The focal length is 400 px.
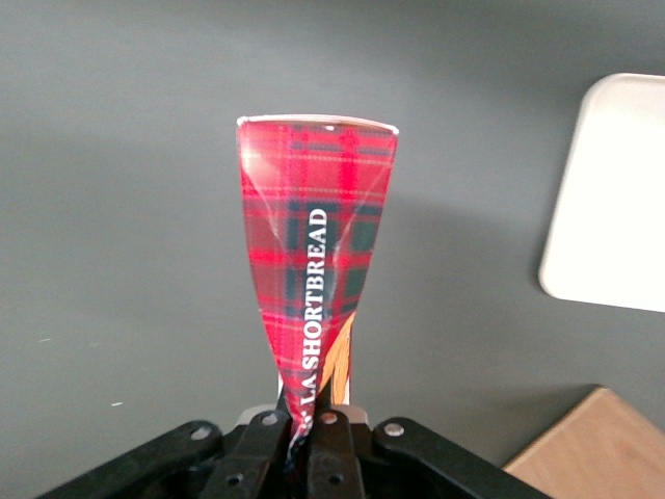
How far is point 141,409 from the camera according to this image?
0.65 metres

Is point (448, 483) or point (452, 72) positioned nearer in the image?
point (448, 483)

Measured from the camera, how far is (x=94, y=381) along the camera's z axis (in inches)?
25.26

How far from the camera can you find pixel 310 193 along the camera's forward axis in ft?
0.34

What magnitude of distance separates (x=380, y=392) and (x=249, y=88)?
44.9 centimetres

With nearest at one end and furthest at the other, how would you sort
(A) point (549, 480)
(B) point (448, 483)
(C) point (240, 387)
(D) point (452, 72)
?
(B) point (448, 483) < (D) point (452, 72) < (A) point (549, 480) < (C) point (240, 387)

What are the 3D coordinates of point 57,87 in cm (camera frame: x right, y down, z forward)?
(-35.4, -21.3, 51.0)

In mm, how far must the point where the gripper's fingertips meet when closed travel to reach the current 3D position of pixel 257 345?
445

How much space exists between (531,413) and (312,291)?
588 millimetres

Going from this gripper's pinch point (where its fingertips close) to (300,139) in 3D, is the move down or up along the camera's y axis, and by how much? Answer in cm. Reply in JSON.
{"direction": "up", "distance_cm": 8.1}

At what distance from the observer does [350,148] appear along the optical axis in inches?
4.02

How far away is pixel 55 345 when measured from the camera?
62.9 cm

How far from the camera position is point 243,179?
0.353 feet

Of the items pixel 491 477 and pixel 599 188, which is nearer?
pixel 491 477

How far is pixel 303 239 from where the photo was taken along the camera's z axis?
0.10 metres

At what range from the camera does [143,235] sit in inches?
21.92

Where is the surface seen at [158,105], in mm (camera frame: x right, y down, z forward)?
(-222, -187, 503)

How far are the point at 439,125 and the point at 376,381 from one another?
35.9 cm

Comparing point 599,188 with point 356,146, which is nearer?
point 356,146

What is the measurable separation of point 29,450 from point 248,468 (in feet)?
2.79

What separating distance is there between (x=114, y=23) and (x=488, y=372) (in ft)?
2.16

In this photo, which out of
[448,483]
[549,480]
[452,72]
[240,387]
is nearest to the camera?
[448,483]

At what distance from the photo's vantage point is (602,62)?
43.8cm

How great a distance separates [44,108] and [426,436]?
0.62 meters

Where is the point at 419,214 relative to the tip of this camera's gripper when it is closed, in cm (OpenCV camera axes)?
(11.8, -10.3, 34.4)

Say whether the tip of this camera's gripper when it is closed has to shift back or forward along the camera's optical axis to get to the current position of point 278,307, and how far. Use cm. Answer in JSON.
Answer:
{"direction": "back", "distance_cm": 5.4}

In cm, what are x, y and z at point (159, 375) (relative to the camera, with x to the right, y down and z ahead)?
(-27.4, 18.8, 62.5)
